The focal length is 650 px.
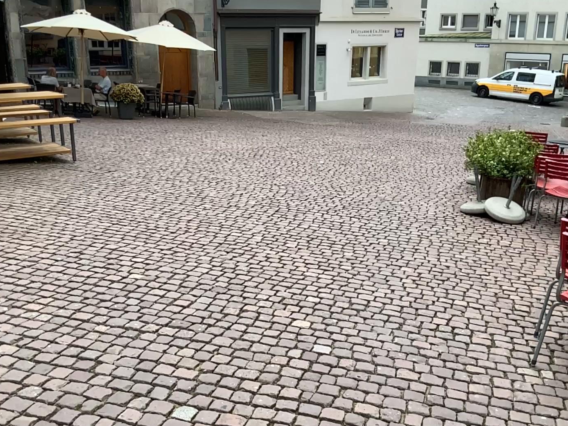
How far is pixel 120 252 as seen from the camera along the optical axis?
15.5ft

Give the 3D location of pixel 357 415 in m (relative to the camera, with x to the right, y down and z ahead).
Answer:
(0.31, 0.86, 2.77)

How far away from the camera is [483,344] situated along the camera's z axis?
3.57m

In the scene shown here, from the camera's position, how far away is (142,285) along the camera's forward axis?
4094mm

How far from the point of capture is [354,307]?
3983 mm

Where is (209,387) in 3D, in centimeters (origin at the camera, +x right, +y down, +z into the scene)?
(-33, 78, 291)

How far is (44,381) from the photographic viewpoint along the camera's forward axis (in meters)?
2.85

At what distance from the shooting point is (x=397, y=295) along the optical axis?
424 centimetres

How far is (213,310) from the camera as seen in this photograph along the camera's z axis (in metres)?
3.79

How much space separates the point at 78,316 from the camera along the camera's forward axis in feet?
11.7

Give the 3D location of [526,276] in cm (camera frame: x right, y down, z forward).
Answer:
(179, 47, 485)

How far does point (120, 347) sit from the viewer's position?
10.6 feet
